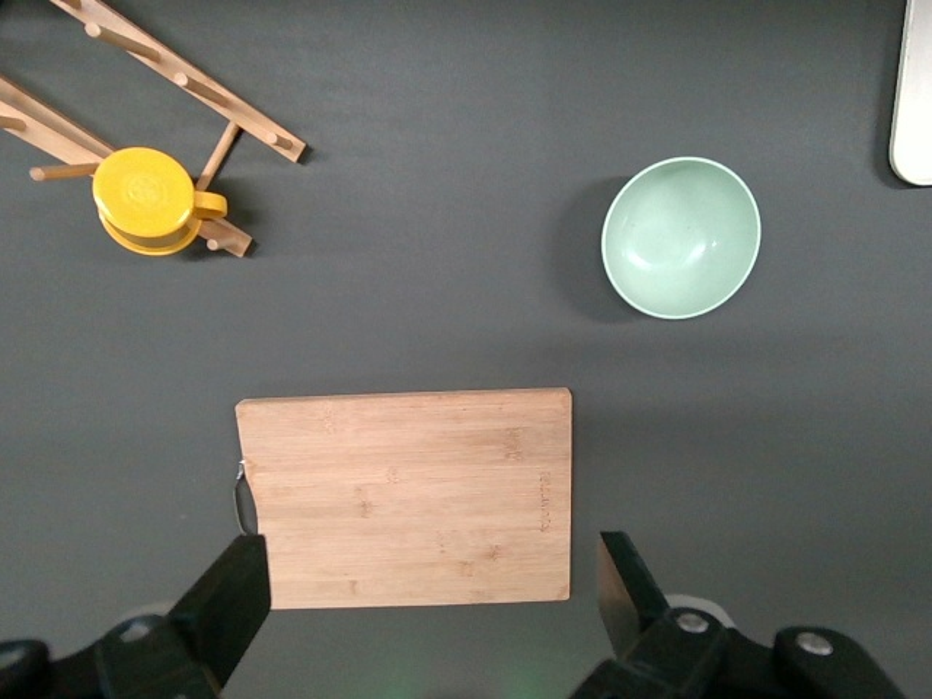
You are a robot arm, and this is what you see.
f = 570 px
how far sideways is the wooden board at pixel [402, 498] from the tool tip
Round it. Tell me briefly.
Close to 6 centimeters left.
distance camera the wooden board at pixel [402, 498]
Round it. Tell me briefly.
Around 58 centimeters.
